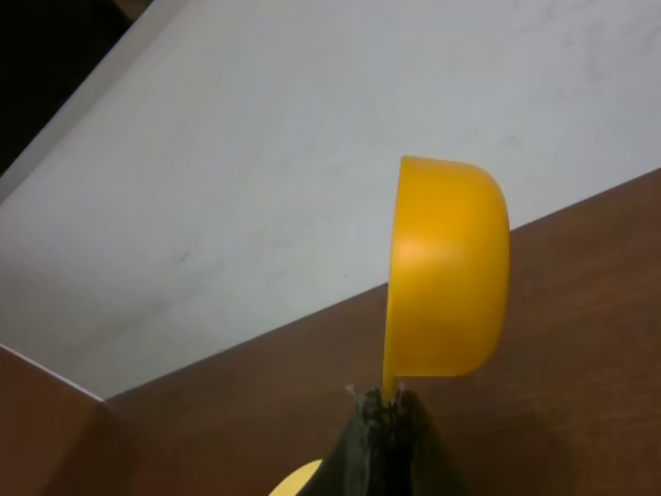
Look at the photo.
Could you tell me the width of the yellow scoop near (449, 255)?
26 millimetres
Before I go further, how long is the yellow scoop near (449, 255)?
49 millimetres
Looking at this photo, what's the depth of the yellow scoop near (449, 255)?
92 millimetres
